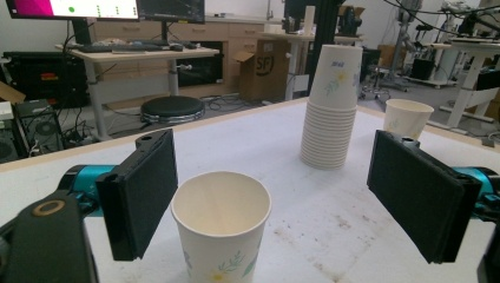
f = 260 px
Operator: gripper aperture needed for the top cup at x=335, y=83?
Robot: My estimate is 5.7 cm.
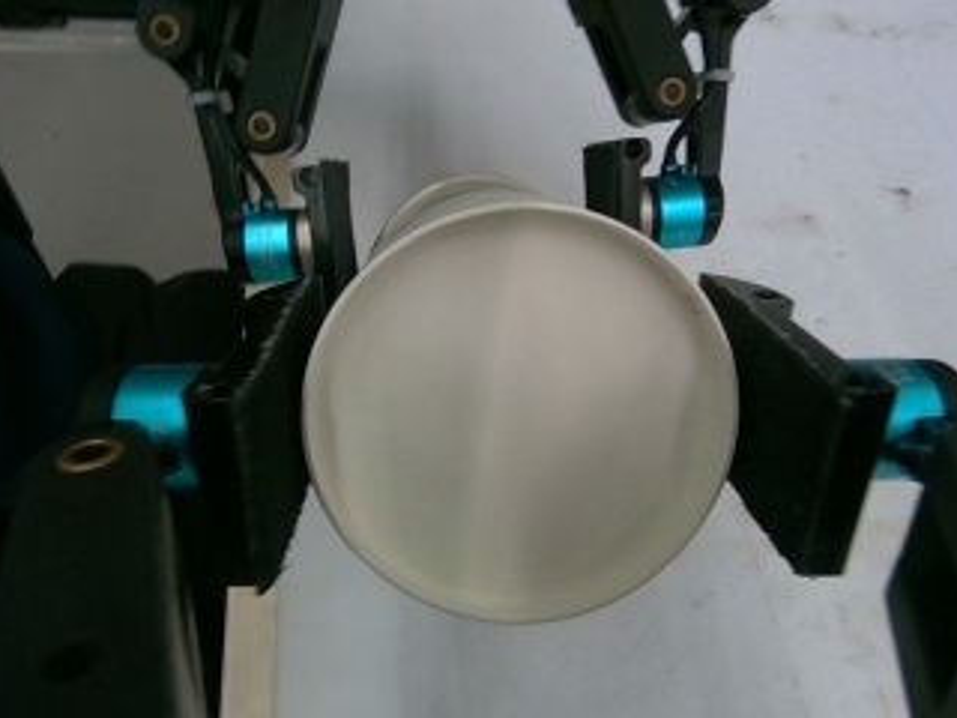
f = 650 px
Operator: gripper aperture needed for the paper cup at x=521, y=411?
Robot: My estimate is 5.6 cm.
